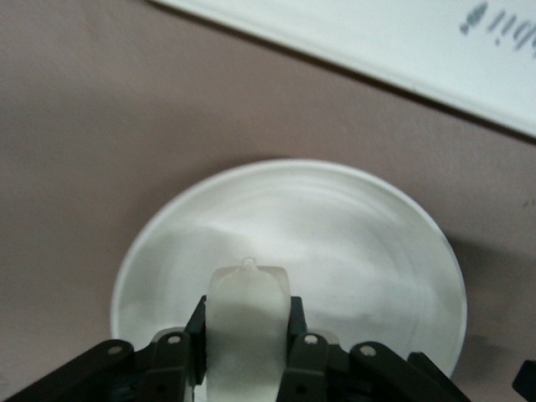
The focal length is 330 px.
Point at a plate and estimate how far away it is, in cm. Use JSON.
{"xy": [369, 263], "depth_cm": 19.1}
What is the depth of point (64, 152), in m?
0.175
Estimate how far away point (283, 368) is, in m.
0.124
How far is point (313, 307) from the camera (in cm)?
19.7
